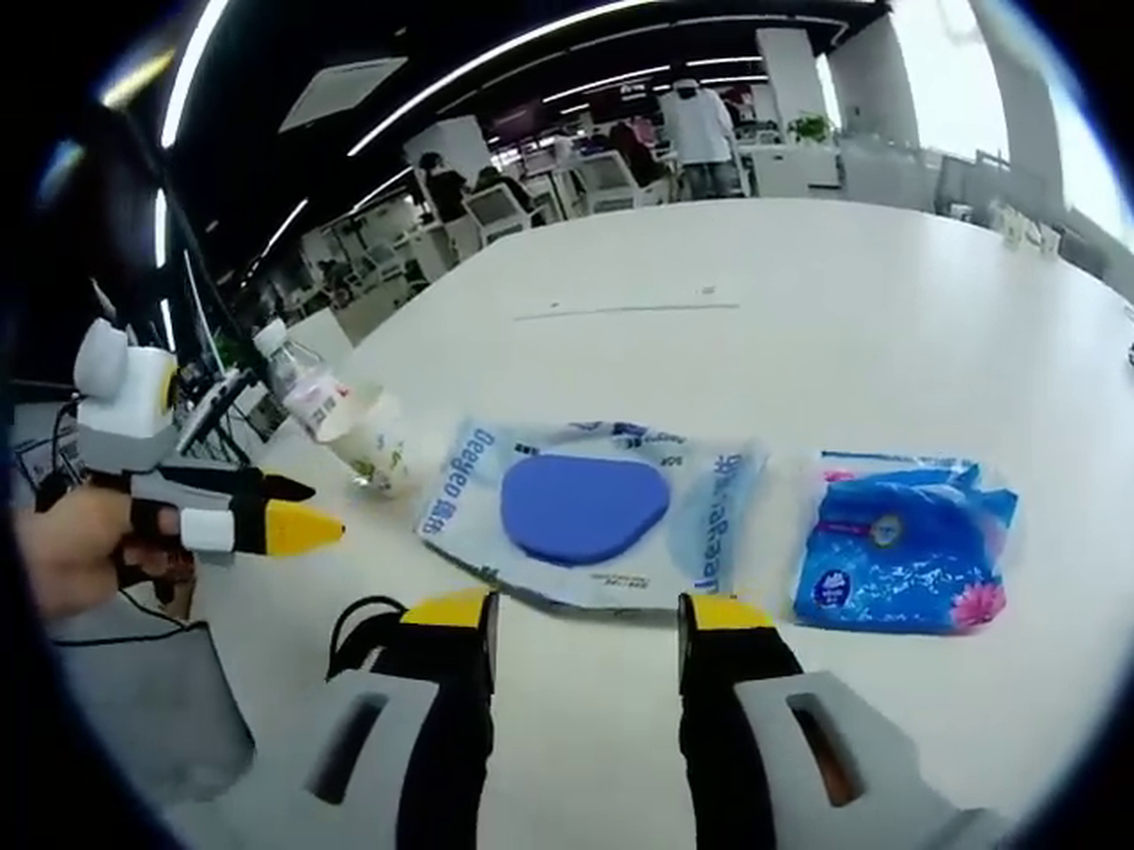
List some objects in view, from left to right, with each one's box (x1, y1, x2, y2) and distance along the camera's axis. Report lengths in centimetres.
1. plastic bottle: [253, 319, 349, 437]; 24.6 cm
2. paper cup: [315, 393, 413, 498]; 24.4 cm
3. white office chair: [369, 243, 409, 306]; 397.8 cm
4. wet wipes package: [416, 420, 767, 611]; 20.7 cm
5. white office chair: [464, 184, 533, 246]; 246.6 cm
6. white office chair: [574, 151, 666, 214]; 217.0 cm

